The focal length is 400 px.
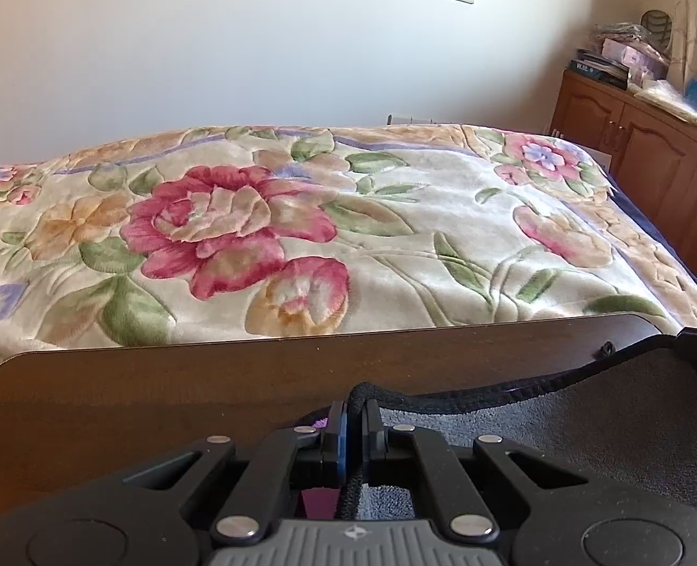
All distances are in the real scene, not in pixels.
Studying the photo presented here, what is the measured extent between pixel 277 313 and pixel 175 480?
258 millimetres

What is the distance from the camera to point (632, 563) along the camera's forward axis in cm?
3.8

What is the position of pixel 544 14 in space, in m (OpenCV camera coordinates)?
(0.760, -1.096, 1.170)

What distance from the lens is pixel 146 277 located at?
34.9 centimetres

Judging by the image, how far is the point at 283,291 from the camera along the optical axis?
1.154 ft

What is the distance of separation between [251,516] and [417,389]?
0.212 meters

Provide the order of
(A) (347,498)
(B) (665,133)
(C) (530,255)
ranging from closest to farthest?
(A) (347,498)
(C) (530,255)
(B) (665,133)

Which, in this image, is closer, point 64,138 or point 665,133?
point 665,133

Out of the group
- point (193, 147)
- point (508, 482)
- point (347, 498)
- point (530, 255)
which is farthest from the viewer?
point (193, 147)

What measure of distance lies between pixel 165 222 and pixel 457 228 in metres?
0.347

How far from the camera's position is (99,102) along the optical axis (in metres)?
1.090

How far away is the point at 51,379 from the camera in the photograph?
0.227 m

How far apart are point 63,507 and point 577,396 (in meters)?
0.231

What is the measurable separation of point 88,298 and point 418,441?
1.130 feet

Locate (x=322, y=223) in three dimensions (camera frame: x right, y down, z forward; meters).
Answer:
(-0.030, -0.068, 0.449)

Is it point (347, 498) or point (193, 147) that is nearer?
point (347, 498)

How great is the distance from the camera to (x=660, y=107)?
35.74 inches

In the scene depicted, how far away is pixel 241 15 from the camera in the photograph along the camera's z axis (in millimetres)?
1053

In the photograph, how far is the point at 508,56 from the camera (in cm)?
128.2

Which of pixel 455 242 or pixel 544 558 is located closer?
pixel 544 558

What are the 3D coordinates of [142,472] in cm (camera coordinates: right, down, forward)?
(-4.5, 3.9, 7.0)

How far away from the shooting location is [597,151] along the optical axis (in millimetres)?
1208

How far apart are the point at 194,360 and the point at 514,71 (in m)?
1.592
